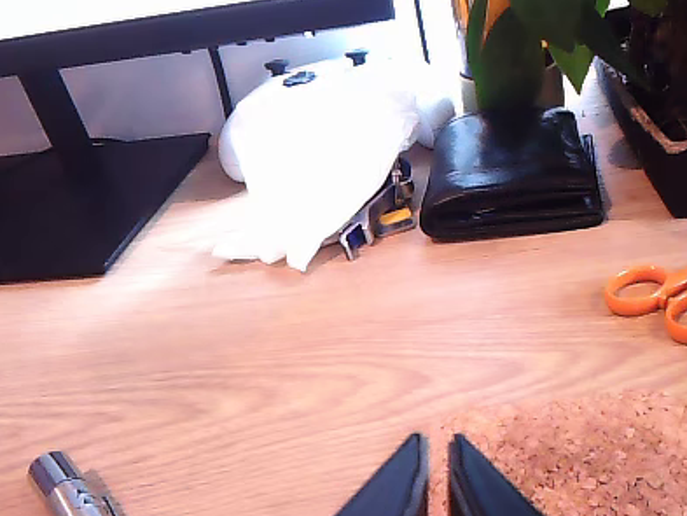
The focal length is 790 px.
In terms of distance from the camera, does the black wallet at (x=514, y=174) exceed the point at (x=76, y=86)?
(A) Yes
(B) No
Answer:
B
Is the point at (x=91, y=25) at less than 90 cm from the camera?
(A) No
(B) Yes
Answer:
B
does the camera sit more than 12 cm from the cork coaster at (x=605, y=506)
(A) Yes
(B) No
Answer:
A
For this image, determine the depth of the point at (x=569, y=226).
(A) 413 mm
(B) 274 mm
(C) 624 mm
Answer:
A
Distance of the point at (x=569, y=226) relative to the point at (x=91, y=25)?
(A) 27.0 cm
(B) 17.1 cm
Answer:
A
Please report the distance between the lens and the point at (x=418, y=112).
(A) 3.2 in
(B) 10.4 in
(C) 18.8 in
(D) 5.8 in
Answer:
C
